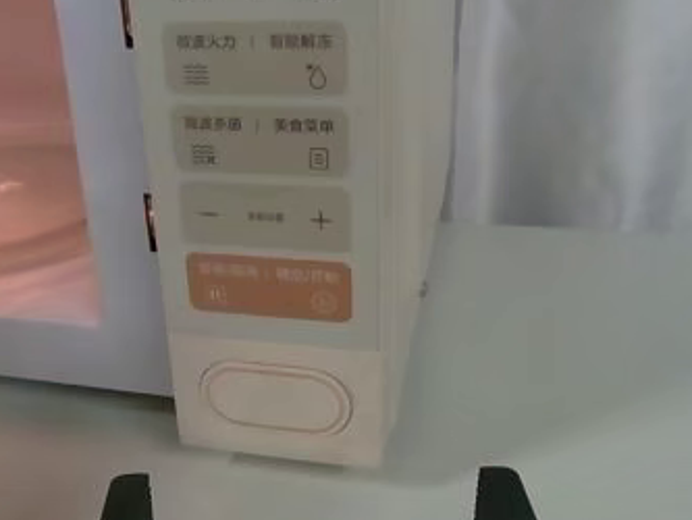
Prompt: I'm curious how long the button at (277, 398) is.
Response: 2.3 inches

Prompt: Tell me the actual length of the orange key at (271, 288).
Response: 2.3 inches

